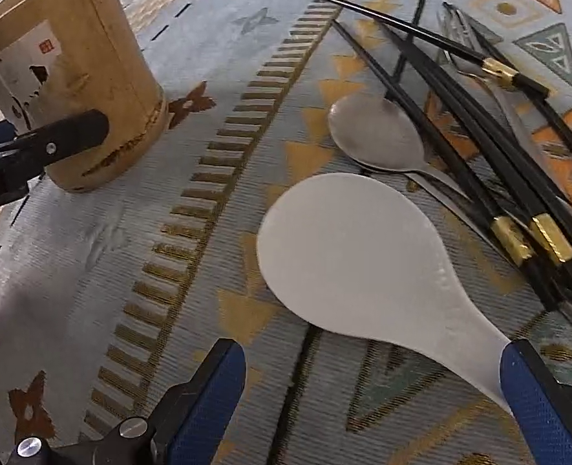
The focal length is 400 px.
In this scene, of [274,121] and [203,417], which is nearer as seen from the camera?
[203,417]

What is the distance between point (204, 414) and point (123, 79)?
177 mm

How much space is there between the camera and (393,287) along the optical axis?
13.2 cm

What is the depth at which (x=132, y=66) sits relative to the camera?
0.197 meters

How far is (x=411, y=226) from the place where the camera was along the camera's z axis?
141 millimetres

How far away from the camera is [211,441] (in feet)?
0.287

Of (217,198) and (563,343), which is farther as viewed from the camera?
(217,198)

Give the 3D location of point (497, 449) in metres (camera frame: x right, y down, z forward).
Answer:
(0.063, 0.069, 0.098)

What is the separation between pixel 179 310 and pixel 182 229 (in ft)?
0.129

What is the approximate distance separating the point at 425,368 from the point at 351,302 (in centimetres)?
3.4

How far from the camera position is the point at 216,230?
0.175m

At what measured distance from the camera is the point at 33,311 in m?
0.182

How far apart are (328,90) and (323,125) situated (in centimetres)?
2.9

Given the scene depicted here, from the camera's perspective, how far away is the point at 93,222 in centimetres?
20.4

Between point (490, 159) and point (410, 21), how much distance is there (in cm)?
15.0

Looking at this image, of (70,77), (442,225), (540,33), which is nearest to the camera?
(442,225)

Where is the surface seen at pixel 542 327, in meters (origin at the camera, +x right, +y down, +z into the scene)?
(0.088, 0.034, 0.115)

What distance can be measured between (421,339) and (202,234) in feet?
0.339

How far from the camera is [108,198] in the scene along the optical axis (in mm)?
210

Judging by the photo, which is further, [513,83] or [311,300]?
[513,83]

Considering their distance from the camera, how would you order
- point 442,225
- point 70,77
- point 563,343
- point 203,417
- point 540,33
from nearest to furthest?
1. point 203,417
2. point 563,343
3. point 442,225
4. point 70,77
5. point 540,33

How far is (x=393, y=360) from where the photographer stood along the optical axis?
4.91 inches

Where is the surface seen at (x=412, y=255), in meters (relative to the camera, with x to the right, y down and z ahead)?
(0.044, 0.008, 0.135)
